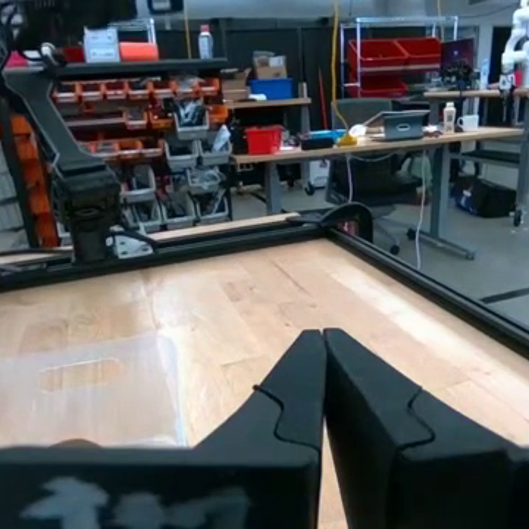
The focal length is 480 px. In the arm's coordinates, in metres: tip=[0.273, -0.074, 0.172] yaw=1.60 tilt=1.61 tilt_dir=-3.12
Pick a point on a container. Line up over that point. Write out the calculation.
Container: pixel (93, 391)
Where the gripper would land: below the image
Gap right in the image ≈ -0.183 m
Gap up in the image ≈ 0.264 m
Image right, in the arm's axes = (cos(yaw), sin(yaw)) = (cos(1.60), sin(1.60)) = (-0.029, 1.000)
Image up, in the arm's axes = (-sin(yaw), cos(yaw)) = (-1.000, -0.029)
Move = gap right × image right + gap up × image up = -0.183 × (-0.029, 1.000) + 0.264 × (-1.000, -0.029) = (-0.259, -0.191) m
Goal = tip + move = (0.273, -0.074) + (-0.259, -0.191) = (0.014, -0.265) m
Distance to move = √((-0.259)² + (-0.191)²) = 0.322 m
Already lined up (within 0.02 m)? 0.322 ≥ 0.02, so no
